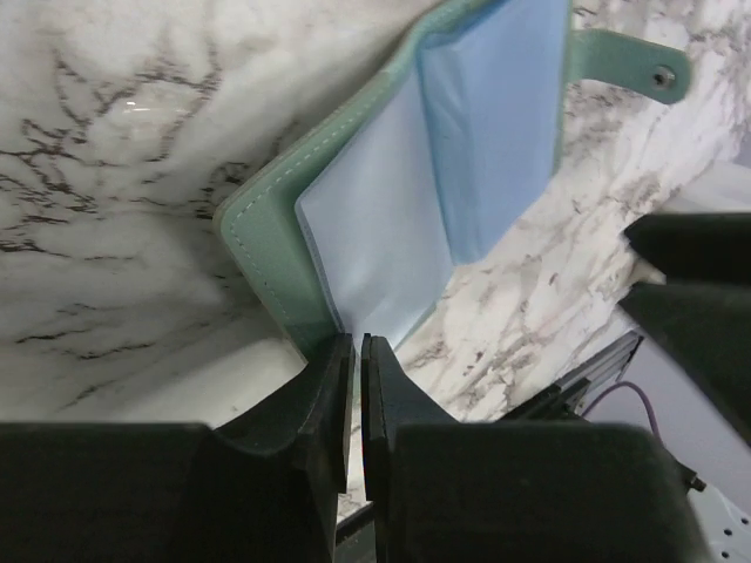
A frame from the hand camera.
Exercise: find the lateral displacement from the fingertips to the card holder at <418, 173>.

1.9 centimeters right to line up with the card holder at <418, 173>.

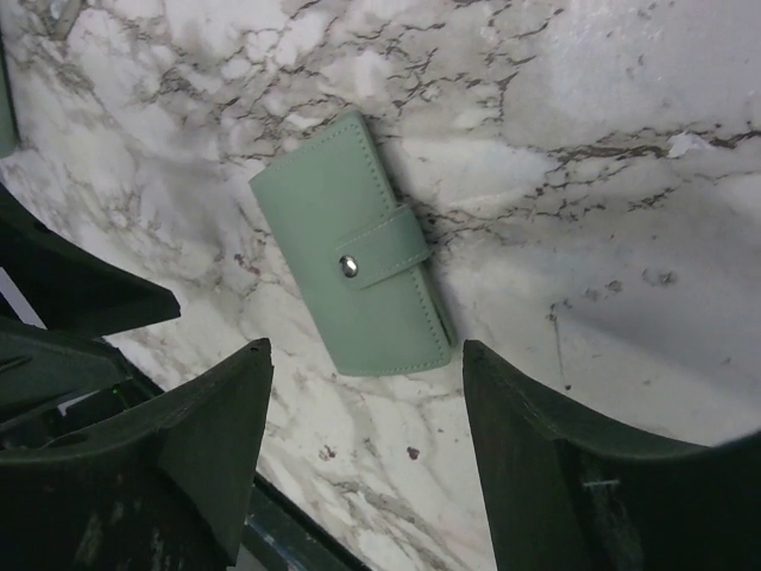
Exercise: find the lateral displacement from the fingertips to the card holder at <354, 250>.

0.6 centimeters left to line up with the card holder.

